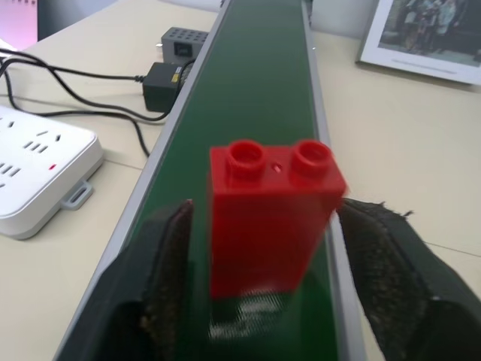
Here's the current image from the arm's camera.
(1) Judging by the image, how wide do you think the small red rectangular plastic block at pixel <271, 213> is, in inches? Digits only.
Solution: 1.3
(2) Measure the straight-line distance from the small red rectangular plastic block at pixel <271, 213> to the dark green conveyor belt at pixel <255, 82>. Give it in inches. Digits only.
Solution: 6.3
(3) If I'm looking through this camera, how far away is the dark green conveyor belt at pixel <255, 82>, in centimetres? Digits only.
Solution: 22.0
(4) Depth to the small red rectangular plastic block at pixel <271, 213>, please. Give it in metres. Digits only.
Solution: 0.082
